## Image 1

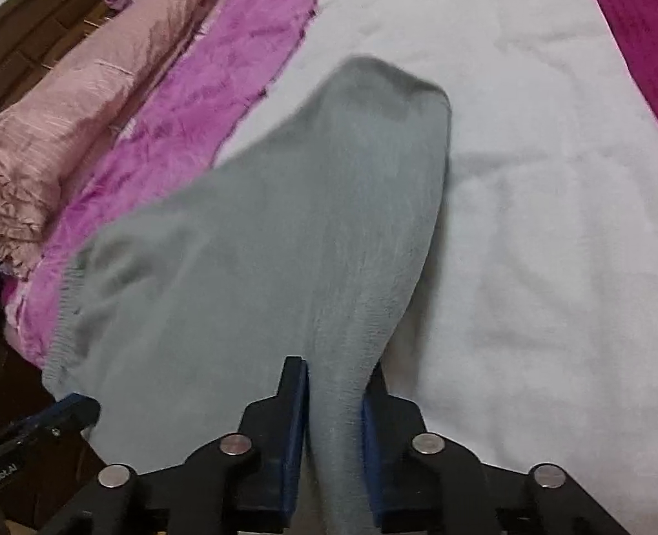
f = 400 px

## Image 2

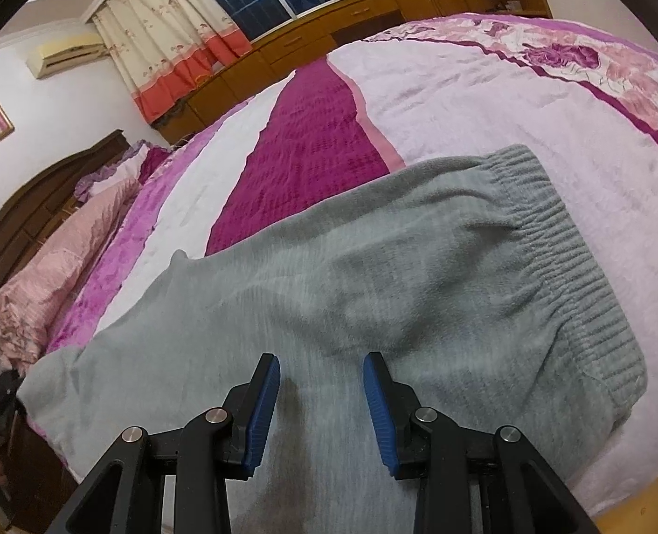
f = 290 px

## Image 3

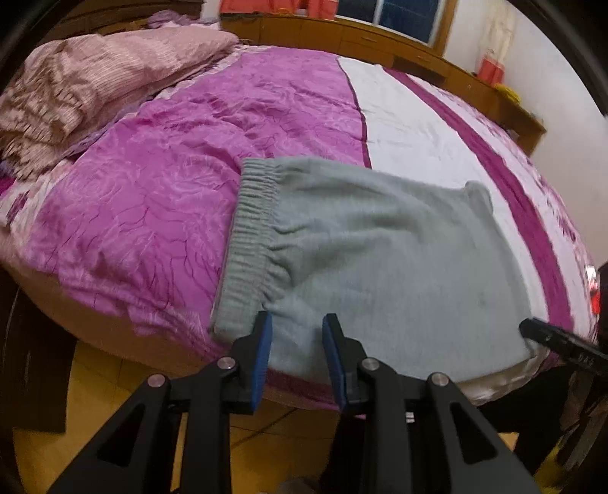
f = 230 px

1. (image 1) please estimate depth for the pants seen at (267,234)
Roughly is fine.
around 0.19 metres
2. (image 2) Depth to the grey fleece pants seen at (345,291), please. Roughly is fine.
around 0.13 metres
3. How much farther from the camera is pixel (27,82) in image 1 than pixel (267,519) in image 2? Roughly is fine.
0.84 metres
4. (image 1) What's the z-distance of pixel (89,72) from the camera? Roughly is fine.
around 0.62 metres
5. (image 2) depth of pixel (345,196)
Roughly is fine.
around 0.16 metres
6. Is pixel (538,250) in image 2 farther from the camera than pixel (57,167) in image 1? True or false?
false
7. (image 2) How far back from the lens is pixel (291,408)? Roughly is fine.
around 0.11 metres
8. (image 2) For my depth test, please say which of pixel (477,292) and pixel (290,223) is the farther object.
pixel (290,223)
